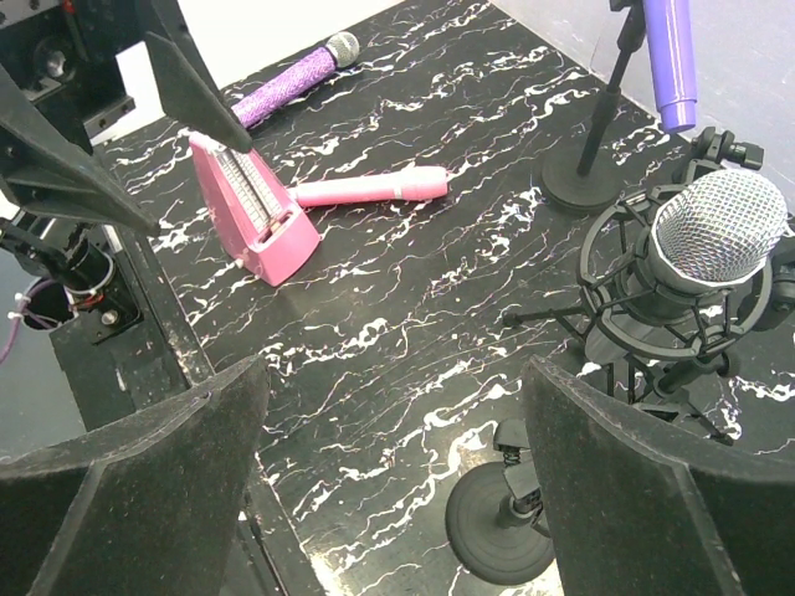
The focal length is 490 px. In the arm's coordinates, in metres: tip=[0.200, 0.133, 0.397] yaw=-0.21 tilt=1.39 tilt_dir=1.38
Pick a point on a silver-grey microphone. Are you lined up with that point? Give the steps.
Silver-grey microphone: pixel (716, 232)
Where the gripper would land if lowered straight down: (426, 517)
Gap right in the image ≈ 0.130 m
Gap up in the image ≈ 0.068 m
Image right, in the arm's axes = (cos(yaw), sin(yaw)) = (cos(-0.21), sin(-0.21)) = (0.978, -0.208)
Image up, in the arm's axes = (-sin(yaw), cos(yaw)) = (0.208, 0.978)
Move = gap right × image right + gap up × image up = 0.130 × (0.978, -0.208) + 0.068 × (0.208, 0.978) = (0.141, 0.039) m
New position = tip + move = (0.200, 0.133) + (0.141, 0.039) = (0.341, 0.172) m
Length of the move = √(0.141² + 0.039²) = 0.146 m
Lined up (within 0.02 m)? 0.146 ≥ 0.02, so no
